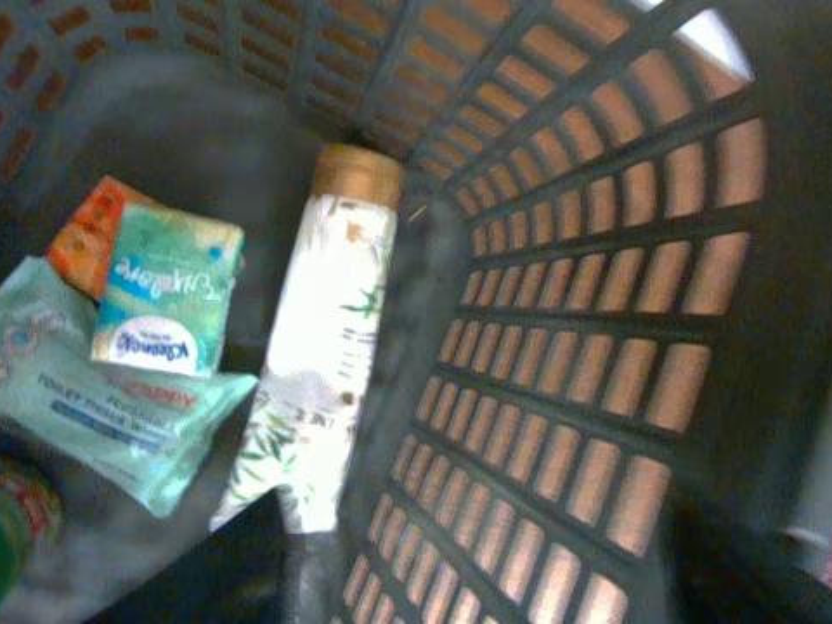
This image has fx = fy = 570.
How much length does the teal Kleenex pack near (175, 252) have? The object referred to as the teal Kleenex pack near (175, 252) is roughly 7cm long.
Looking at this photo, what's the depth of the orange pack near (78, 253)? The z-distance from the camera to the orange pack near (78, 253) is 26cm.
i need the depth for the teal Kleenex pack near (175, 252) From where the picture was taken, the teal Kleenex pack near (175, 252) is about 25cm away.
